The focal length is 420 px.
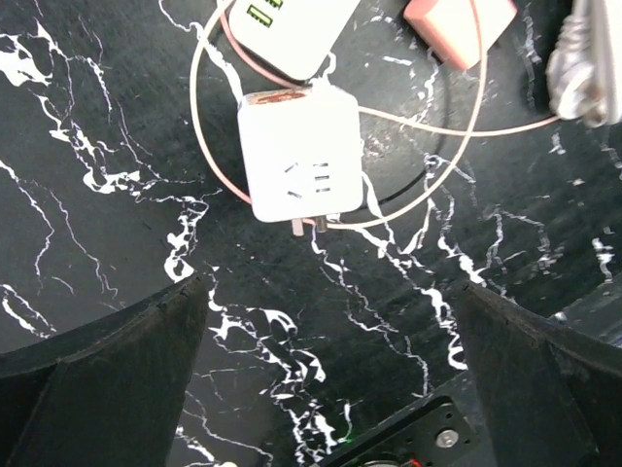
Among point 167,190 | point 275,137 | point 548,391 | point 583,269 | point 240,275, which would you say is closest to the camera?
point 548,391

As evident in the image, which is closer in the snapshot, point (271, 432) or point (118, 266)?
point (118, 266)

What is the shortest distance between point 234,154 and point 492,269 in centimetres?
20.2

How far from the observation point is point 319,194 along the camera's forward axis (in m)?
0.21

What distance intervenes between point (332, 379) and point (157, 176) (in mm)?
195

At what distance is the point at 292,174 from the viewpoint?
203 mm

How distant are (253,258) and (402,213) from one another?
10.4cm

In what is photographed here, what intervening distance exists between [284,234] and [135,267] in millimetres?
96

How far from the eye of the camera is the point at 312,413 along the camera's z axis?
0.34 meters

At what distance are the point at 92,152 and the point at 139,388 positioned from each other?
0.18m

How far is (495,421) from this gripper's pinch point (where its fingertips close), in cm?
6.6

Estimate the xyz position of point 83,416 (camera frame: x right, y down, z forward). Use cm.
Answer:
(-4.3, 3.4, 8.0)

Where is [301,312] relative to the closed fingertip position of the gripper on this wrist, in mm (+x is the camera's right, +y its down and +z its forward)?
(-13, 37, 150)

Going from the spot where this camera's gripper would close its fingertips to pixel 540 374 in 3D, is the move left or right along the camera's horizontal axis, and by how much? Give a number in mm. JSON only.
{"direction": "right", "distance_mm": 42}

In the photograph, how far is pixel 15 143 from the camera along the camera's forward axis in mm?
239

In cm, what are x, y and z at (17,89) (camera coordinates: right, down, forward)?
(-15.4, -7.6, 22.9)

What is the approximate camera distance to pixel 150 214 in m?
0.26

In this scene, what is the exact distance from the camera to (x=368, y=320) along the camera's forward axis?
0.31 m

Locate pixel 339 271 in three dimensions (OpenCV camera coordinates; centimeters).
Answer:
(2.0, 2.7, 29.1)

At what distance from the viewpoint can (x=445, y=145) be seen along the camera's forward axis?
0.27 m

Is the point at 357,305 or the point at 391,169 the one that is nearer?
the point at 391,169

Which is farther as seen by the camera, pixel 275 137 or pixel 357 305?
pixel 357 305

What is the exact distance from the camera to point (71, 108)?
0.23 meters

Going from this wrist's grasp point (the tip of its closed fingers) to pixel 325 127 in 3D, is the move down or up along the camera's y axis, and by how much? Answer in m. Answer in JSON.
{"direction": "up", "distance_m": 0.068}

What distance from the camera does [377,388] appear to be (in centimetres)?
33.4

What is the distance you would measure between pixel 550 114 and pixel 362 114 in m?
0.13

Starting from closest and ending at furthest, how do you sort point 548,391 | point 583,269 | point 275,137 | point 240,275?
point 548,391 → point 275,137 → point 240,275 → point 583,269
